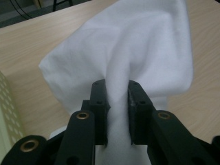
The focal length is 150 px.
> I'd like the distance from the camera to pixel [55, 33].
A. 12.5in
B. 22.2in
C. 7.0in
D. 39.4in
A. 12.5in
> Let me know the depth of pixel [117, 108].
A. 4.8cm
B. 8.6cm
B. 8.6cm
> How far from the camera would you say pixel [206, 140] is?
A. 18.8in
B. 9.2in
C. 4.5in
B. 9.2in
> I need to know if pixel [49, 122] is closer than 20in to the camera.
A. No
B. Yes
B. Yes
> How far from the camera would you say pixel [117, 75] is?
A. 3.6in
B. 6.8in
A. 3.6in
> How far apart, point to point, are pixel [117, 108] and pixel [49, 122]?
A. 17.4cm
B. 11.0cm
A. 17.4cm
